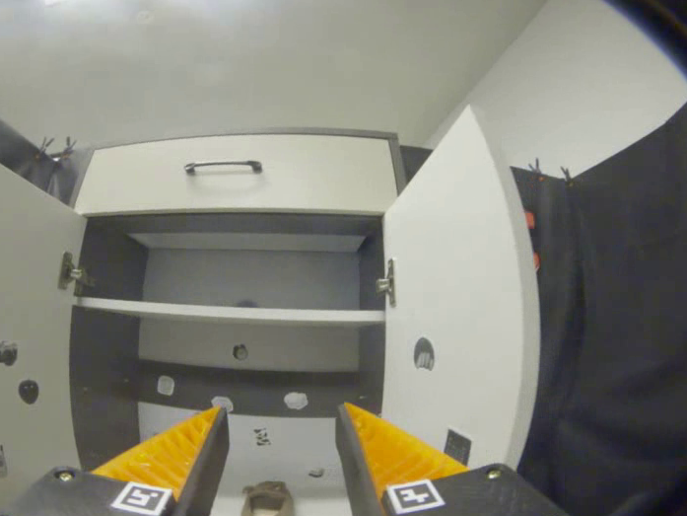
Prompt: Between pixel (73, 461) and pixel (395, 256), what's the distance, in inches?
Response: Roughly 24.7 inches.

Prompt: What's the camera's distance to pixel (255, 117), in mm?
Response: Roughly 2378 millimeters.

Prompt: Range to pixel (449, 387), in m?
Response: Roughly 0.239 meters.

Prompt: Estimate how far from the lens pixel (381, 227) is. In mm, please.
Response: Roughly 486 millimeters.

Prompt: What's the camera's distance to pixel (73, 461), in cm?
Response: Roughly 26.3 centimeters.

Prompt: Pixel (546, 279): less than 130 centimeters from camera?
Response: Yes.

